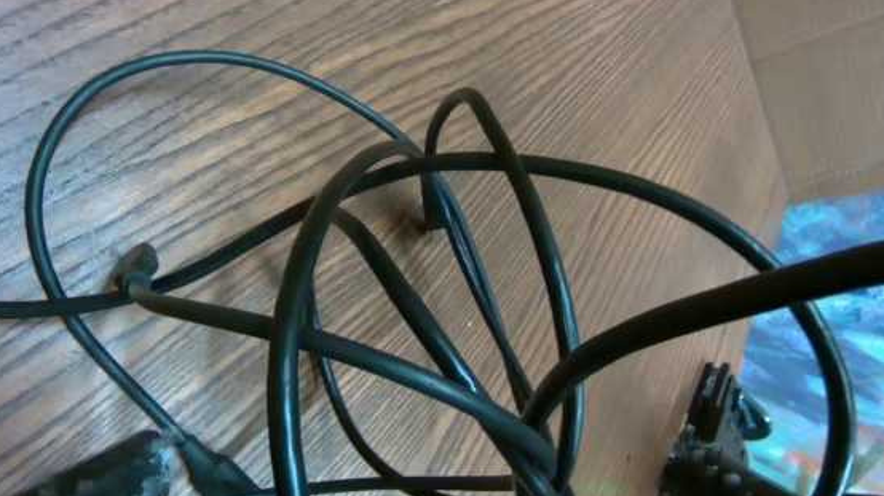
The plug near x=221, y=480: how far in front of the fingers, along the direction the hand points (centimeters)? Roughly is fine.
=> 5 centimeters along the approach axis.
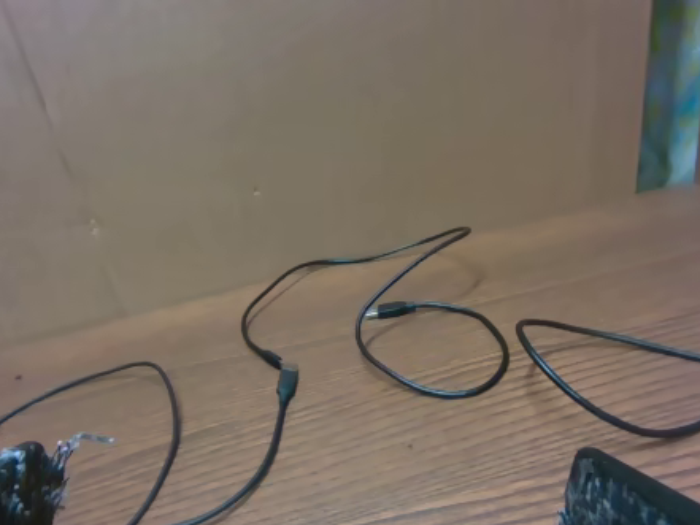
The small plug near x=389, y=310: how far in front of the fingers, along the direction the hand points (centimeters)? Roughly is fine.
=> 38 centimeters along the approach axis.
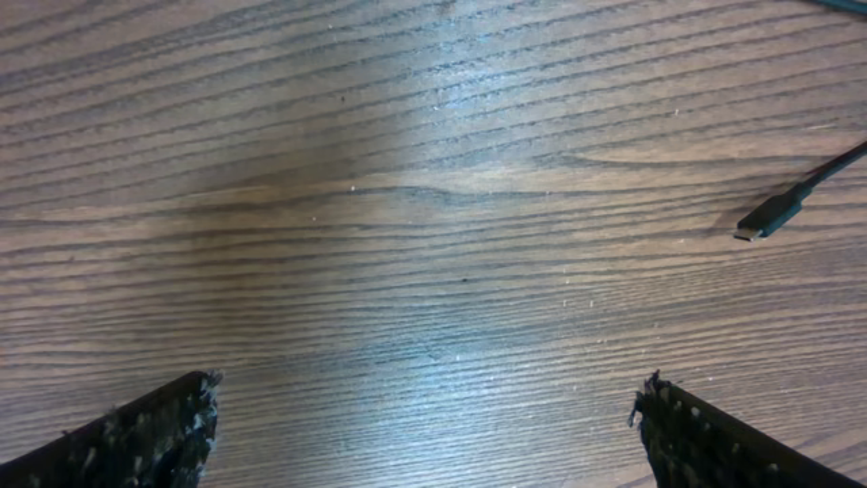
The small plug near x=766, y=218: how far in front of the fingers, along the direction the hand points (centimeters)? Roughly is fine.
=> 10 centimeters along the approach axis.
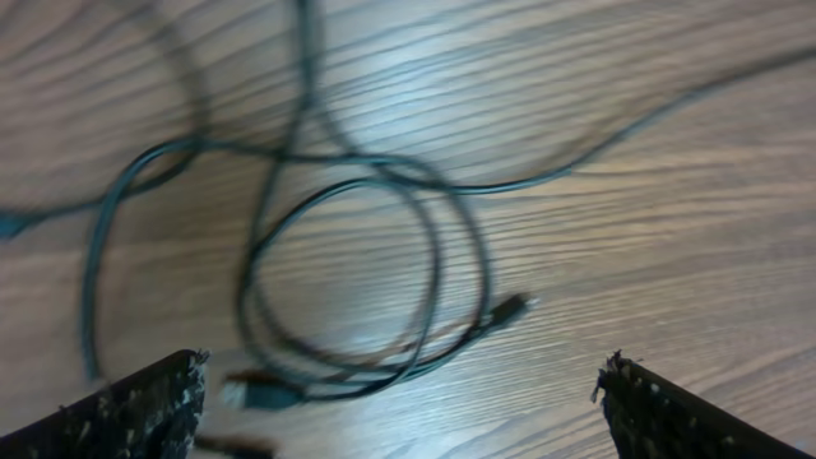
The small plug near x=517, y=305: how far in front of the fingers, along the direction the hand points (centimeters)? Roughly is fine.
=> 14 centimeters along the approach axis.
